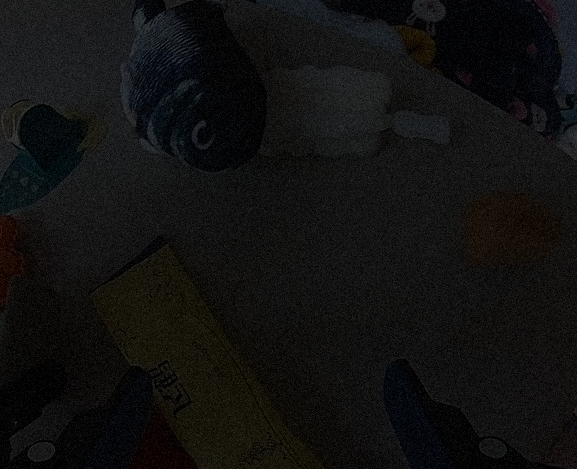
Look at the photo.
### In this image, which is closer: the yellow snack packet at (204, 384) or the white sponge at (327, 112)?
Of the white sponge at (327, 112) and the yellow snack packet at (204, 384), the one nearer the lens is the yellow snack packet.

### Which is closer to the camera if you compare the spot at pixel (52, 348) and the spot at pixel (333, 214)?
Comparing the spot at pixel (52, 348) and the spot at pixel (333, 214), the smaller distance from the camera belongs to the spot at pixel (52, 348).

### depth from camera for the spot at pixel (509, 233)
From the lens, the spot at pixel (509, 233) is about 0.143 meters away.

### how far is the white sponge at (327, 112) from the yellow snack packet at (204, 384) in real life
From the yellow snack packet at (204, 384) to the white sponge at (327, 112) it is 0.141 meters.

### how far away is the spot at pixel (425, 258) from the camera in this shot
From the viewpoint of this photo, the spot at pixel (425, 258) is 0.174 meters away.

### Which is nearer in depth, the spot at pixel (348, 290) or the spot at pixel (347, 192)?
Comparing how far the spot at pixel (348, 290) and the spot at pixel (347, 192) are from the camera, the nearer is the spot at pixel (348, 290).

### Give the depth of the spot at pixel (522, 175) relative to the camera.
In camera coordinates, the spot at pixel (522, 175) has a depth of 0.194 meters.

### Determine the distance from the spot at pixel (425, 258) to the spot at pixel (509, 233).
From the spot at pixel (425, 258) to the spot at pixel (509, 233) it is 0.043 meters.

